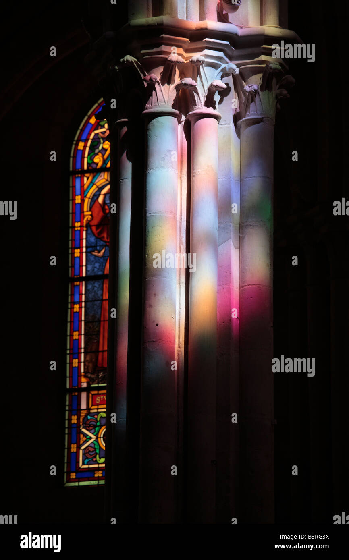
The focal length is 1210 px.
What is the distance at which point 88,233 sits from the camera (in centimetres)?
1516

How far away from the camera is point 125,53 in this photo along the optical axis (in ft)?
28.2

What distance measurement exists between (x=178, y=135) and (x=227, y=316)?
1.29m

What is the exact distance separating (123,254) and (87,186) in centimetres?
700

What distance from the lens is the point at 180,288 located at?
8133 mm

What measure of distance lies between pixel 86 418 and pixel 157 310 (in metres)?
6.74

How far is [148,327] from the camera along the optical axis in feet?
26.2

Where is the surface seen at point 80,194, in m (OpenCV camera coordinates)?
(-1.19, -1.08, 15.34)

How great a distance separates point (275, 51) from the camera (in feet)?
28.3

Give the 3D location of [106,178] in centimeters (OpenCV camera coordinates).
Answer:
(-86, -129, 1537)

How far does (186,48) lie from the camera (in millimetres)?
8398

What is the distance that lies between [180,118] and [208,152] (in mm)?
323

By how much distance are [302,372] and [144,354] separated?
4.07 m

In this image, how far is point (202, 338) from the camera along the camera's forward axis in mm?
7969

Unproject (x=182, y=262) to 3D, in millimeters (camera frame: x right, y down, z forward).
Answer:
(56, -121, 8172)

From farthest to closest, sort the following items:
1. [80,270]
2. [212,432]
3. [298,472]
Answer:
[80,270], [298,472], [212,432]

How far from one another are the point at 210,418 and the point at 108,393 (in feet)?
2.97

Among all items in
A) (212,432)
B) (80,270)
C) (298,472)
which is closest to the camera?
(212,432)

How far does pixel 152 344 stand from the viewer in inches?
314

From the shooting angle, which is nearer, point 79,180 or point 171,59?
point 171,59

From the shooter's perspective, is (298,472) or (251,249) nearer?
(251,249)

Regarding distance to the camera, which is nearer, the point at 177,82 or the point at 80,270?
the point at 177,82

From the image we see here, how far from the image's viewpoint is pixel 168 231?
8.09 metres
